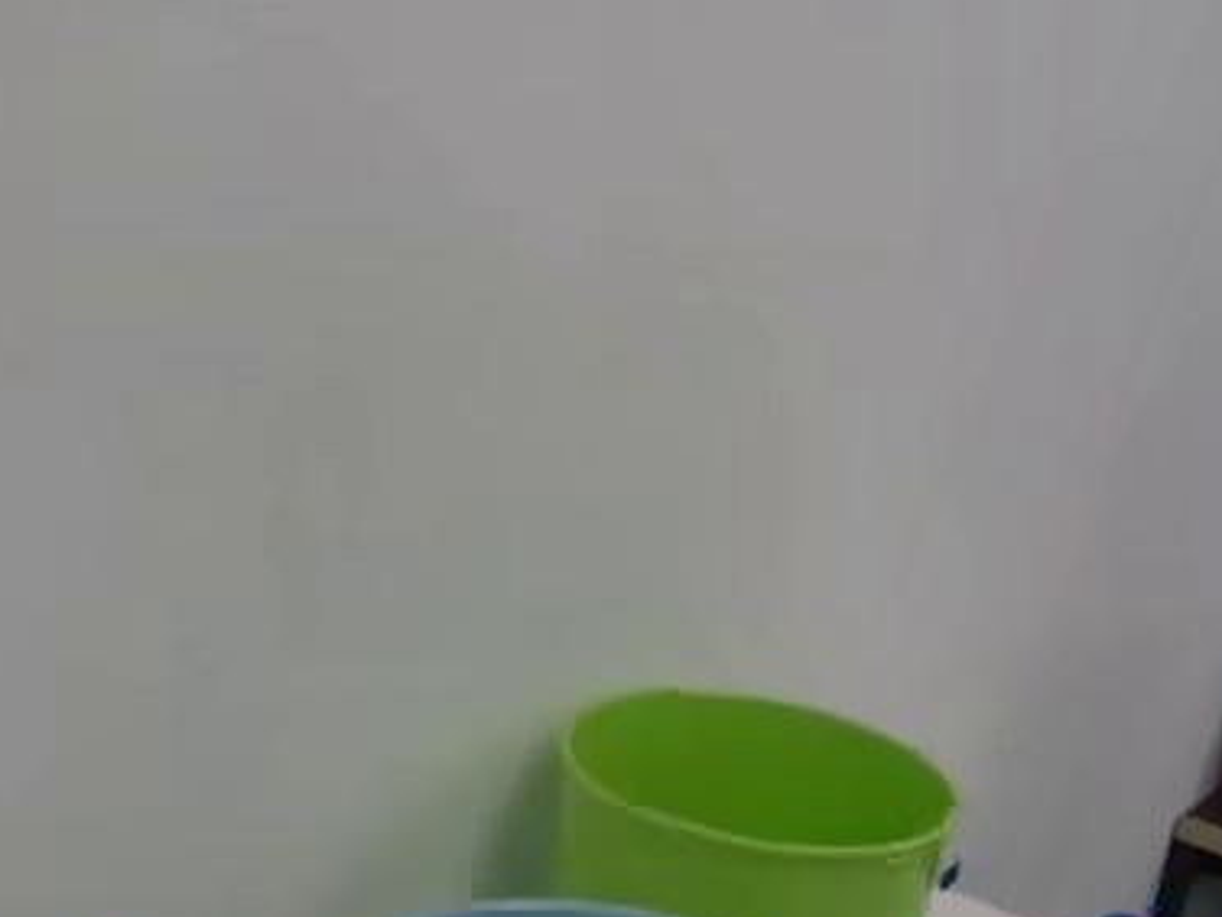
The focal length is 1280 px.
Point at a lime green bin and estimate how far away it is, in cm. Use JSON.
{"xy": [775, 853], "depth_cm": 45.5}
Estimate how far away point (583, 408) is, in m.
0.504
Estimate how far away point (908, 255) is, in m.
0.643
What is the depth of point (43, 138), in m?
0.330
